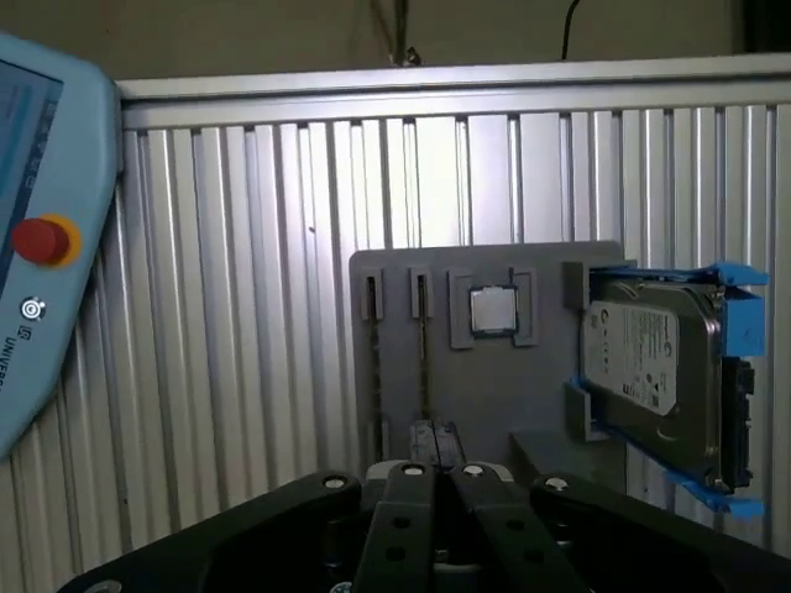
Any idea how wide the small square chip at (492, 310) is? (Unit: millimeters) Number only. 34
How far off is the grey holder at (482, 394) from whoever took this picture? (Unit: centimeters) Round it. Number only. 37
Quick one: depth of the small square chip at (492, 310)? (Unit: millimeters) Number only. 356
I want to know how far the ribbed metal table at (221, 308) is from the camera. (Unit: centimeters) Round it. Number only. 37
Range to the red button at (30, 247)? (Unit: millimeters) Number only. 315
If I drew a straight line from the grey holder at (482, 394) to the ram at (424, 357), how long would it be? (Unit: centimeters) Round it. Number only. 5
